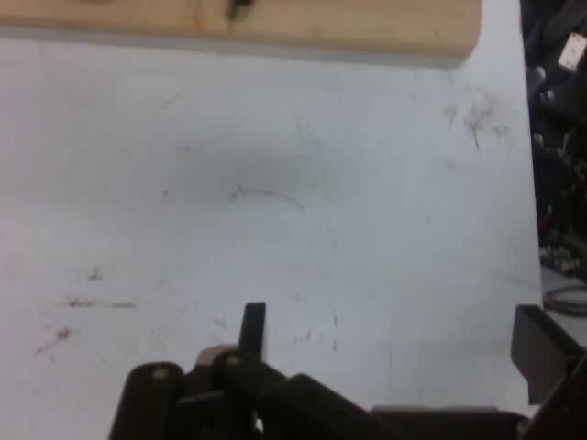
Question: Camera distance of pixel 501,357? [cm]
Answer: 36.4 centimetres

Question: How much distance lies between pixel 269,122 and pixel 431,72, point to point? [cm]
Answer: 11.6 centimetres

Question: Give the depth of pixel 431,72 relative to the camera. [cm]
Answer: 38.0 centimetres

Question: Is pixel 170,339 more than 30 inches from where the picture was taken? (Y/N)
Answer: N

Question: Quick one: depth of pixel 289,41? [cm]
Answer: 38.2 centimetres

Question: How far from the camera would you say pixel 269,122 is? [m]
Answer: 0.379 metres

